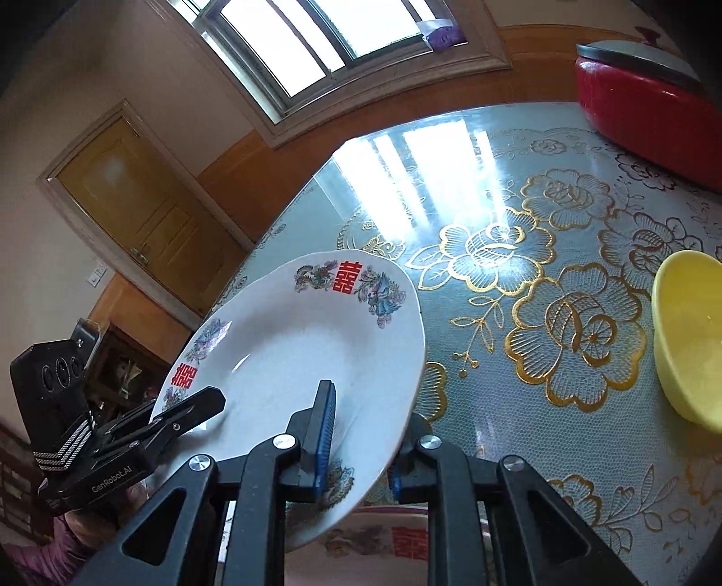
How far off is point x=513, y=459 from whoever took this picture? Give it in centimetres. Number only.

6.5

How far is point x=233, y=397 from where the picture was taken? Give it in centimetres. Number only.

16.8

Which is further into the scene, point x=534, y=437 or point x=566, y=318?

point x=566, y=318

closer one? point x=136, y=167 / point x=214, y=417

point x=214, y=417

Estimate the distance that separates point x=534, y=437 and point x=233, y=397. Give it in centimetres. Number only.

18.8

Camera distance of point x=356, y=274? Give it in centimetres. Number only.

15.1

